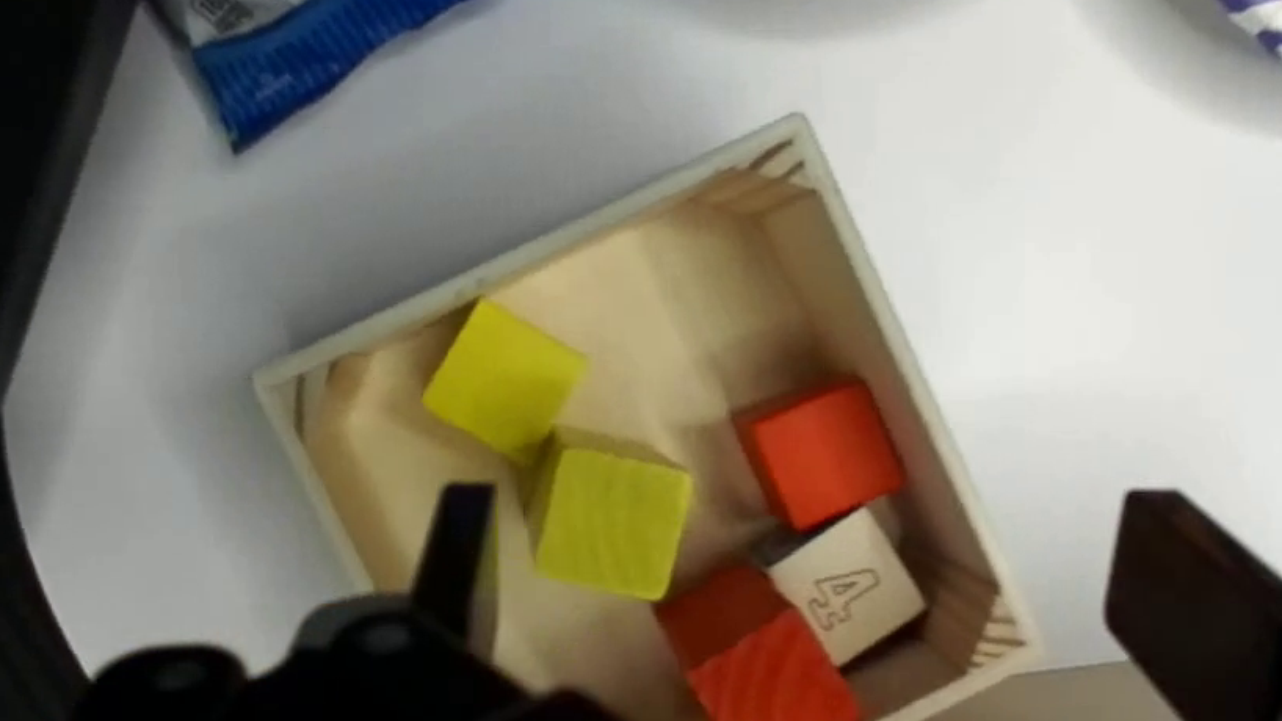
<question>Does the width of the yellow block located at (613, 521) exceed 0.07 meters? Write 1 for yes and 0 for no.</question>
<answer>0</answer>
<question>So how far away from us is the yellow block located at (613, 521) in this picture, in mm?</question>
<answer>245 millimeters.</answer>
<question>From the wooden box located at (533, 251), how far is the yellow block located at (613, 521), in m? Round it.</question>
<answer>0.06 meters.</answer>
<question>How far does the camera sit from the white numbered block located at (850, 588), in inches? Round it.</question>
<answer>11 inches.</answer>
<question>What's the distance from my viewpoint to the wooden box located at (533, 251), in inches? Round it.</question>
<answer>10 inches.</answer>
